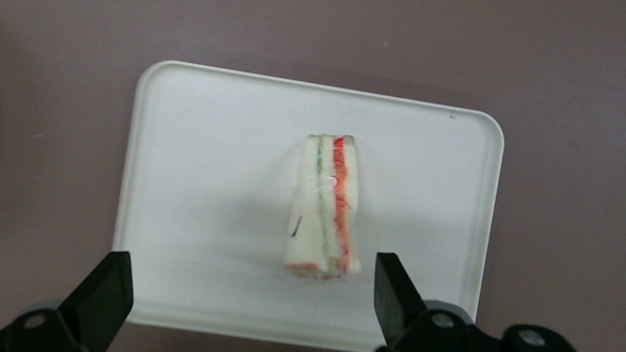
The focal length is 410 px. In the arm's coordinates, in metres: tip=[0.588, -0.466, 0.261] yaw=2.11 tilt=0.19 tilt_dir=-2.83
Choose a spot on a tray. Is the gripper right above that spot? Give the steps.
Tray: pixel (217, 140)
Spot straight below the gripper: (263, 180)
Error right in the picture: about -0.047 m
Error up in the picture: about 0.042 m
Picture right, in the arm's axes = (cos(yaw), sin(yaw)) = (cos(2.11), sin(2.11)) = (-0.513, 0.858)
Picture up, in the arm's axes = (-sin(yaw), cos(yaw)) = (-0.858, -0.513)
Move = error right * picture right + error up * picture up = -0.047 * (-0.513, 0.858) + 0.042 * (-0.858, -0.513) = (-0.012, -0.062) m
Goal = tip + move = (0.588, -0.466) + (-0.012, -0.062) = (0.576, -0.528) m
Length of the move = sqrt((-0.012)^2 + (-0.062)^2) = 0.063 m
Lined up (within 0.02 m)? 0.063 >= 0.02, so no
